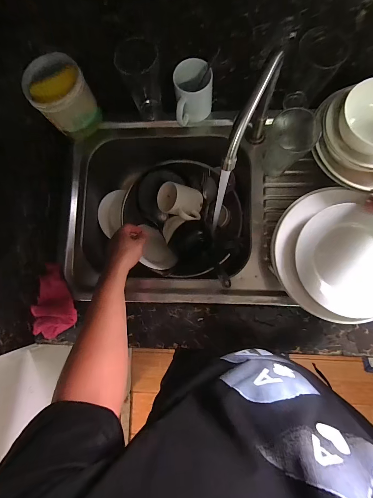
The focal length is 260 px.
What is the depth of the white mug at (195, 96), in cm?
53.8
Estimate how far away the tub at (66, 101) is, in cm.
53.2
